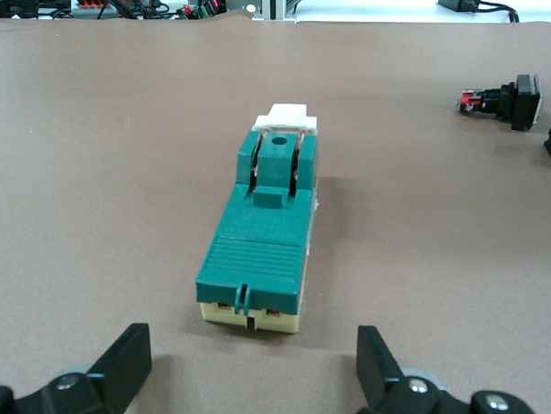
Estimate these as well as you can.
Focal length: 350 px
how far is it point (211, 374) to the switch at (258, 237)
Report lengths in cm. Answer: 6.1
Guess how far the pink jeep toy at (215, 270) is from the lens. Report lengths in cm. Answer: No pink jeep toy visible
